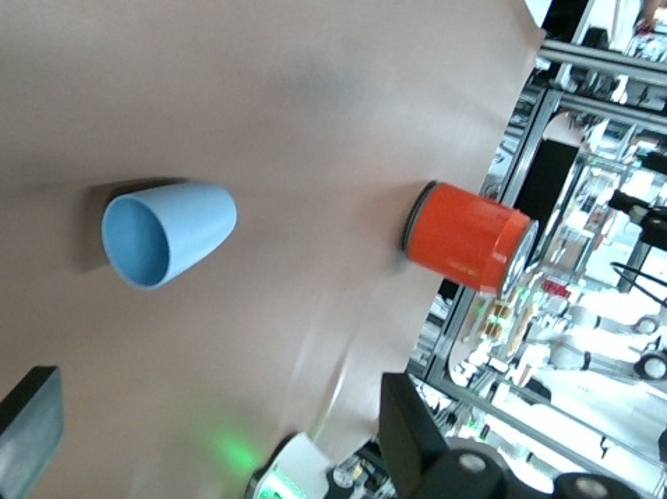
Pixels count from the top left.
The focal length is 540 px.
The cup seen at (156, 247) has a width of 69 mm.
Tip to tip, the cup seen at (156, 247) measures about 119 mm.
The width of the large orange can seen at (469, 239) is 223 mm.
In this image, the depth of the large orange can seen at (469, 239) is roughly 1002 mm.
